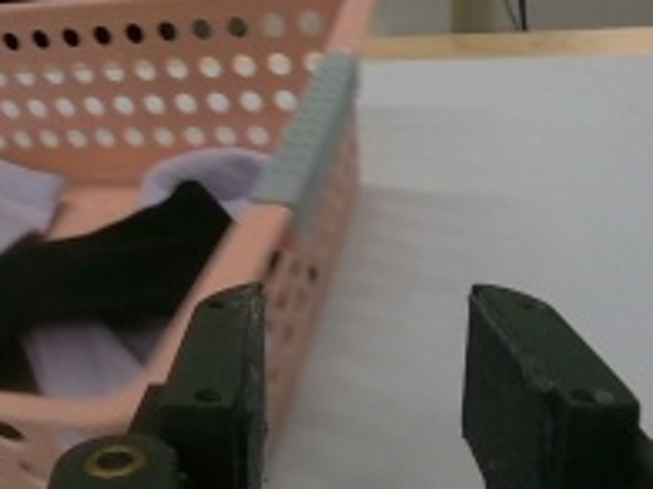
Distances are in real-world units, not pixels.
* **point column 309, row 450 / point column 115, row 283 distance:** 9 centimetres
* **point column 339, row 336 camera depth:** 25 centimetres
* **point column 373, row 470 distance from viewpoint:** 20 centimetres
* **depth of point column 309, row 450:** 21 centimetres
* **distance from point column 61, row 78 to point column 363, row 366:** 19 centimetres
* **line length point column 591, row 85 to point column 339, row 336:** 20 centimetres
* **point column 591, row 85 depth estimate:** 36 centimetres
